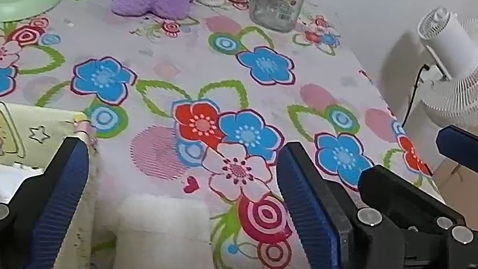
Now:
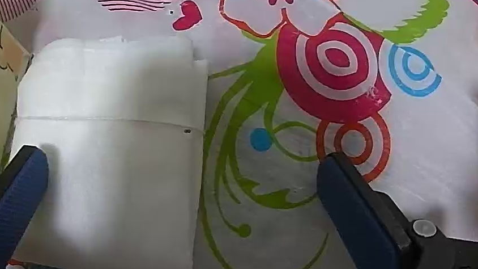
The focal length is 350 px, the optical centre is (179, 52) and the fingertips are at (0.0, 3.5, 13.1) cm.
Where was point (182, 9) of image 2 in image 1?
[187, 181]
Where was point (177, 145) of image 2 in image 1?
[203, 249]
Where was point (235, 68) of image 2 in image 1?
[218, 215]
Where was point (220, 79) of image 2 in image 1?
[212, 220]
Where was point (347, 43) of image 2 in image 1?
[272, 207]
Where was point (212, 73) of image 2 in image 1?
[209, 217]
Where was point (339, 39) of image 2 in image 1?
[268, 204]
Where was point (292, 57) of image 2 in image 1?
[246, 213]
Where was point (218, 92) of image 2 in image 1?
[212, 226]
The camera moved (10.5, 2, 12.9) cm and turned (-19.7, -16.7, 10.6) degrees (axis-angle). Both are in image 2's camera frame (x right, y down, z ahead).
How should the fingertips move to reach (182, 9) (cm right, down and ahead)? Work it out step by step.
Match in image 1: (187, 181)
Lens distortion: small
Corrected for the turn = (187, 181) rotated by (19.7, 16.7, -10.6) degrees = (302, 45)
Shift in x = 302 − 182 = 120 px
Pixels from centre = 302 − 179 = 123 px
Depth = (focal length × move right − pixels from centre × move ahead) ÷ shift = (350 × 10.5 − 123 × 12.9) ÷ 120 = (3675 − 1586.7) ÷ 120 = 2088.3 ÷ 120 = 17.4 cm
Right of the camera = (x − centre x) × depth ÷ focal length = (182 − 179) × 17.4 ÷ 350 = 0.1 cm
Down from the camera = (y − centre y) × depth ÷ focal length = (9 − 52) × 17.4 ÷ 350 = -2.1 cm
From the fingertips = (right, down, depth) − fingertips = (0.1, -2.1, 17.4) − (0.0, 3.5, 13.1) = (0.1, -5.6, 4.3) cm
If I closed now, would that point be between the fingertips? no
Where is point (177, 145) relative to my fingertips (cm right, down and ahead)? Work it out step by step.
Match in image 1: (203, 249)
Lens distortion: significant, but it mostly cancels in the depth
Corrected for the turn = (203, 249) rotated by (19.7, 16.7, -10.6) degrees = (326, 104)
Shift in x = 326 − 177 = 149 px
Pixels from centre = 326 − 179 = 147 px
Depth = (focal length × move right − pixels from centre × move ahead) ÷ shift = (350 × 10.5 − 147 × 12.9) ÷ 149 = (3675 − 1896.3) ÷ 149 = 1778.7 ÷ 149 = 11.9 cm
Right of the camera = (x − centre x) × depth ÷ focal length = (177 − 179) × 11.9 ÷ 350 = -0.1 cm
Down from the camera = (y − centre y) × depth ÷ focal length = (145 − 52) × 11.9 ÷ 350 = 3.2 cm
From the fingertips = (right, down, depth) − fingertips = (-0.1, 3.2, 11.9) − (0.0, 3.5, 13.1) = (-0.1, -0.3, -1.2) cm
If I closed now, would that point be between the fingertips? yes
